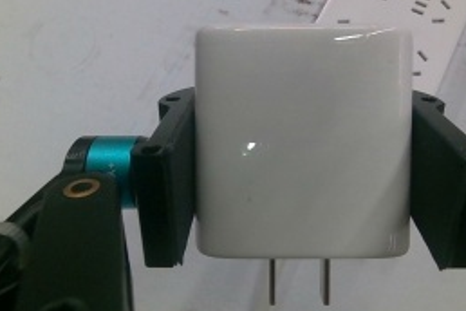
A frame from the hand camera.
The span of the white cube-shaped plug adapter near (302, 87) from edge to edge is 4.6 cm.
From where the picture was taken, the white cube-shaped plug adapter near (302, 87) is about 8.4 cm away.
